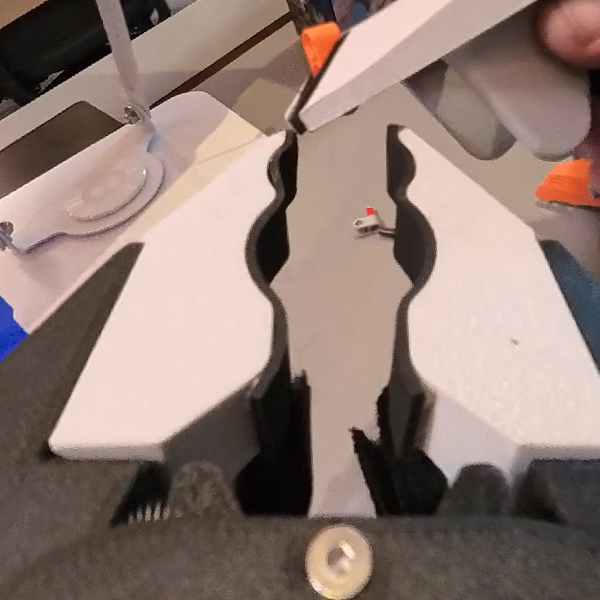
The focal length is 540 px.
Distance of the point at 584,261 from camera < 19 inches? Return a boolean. true
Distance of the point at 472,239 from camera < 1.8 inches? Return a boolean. false
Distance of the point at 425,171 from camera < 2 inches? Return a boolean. false
